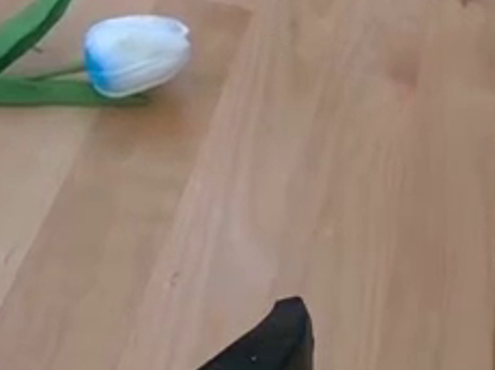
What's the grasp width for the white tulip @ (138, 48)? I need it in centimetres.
4.5

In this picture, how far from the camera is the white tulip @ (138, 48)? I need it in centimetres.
29.6

